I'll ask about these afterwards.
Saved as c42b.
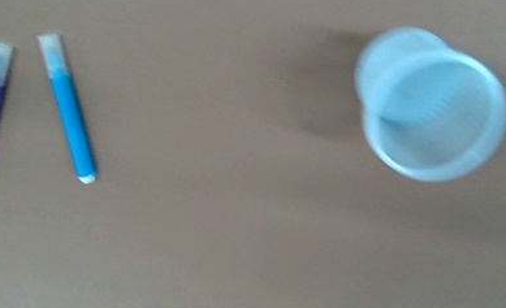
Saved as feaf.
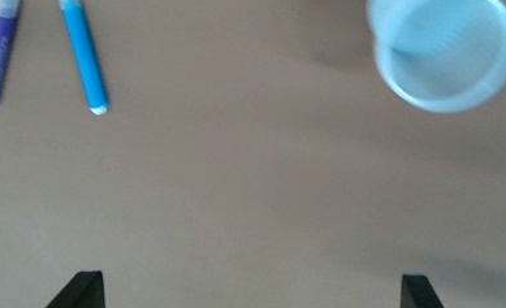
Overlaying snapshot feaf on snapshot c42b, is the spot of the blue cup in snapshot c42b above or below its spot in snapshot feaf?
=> Below
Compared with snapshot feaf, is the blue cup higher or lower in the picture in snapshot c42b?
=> Lower
